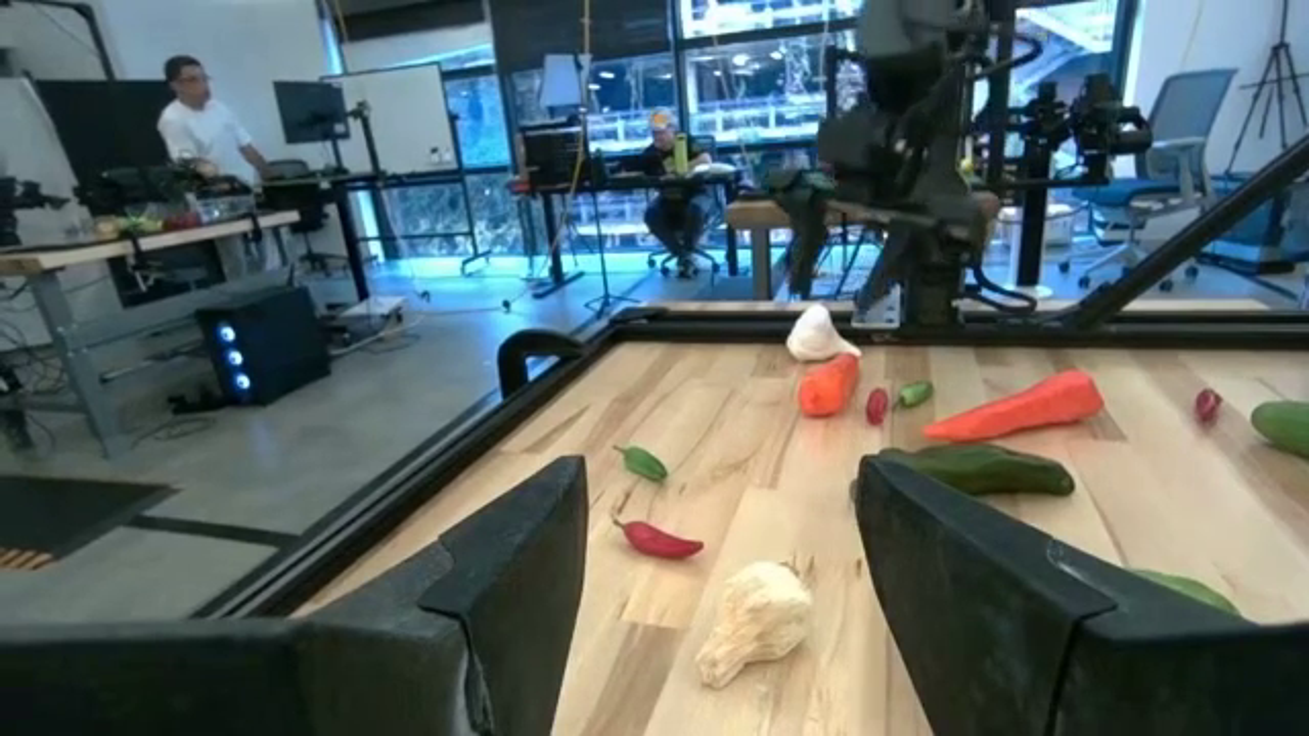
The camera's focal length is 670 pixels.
1. the whitish garlic bulb at [761, 626] how wide
In centimetres, please.
I'd estimate 5.4 cm.
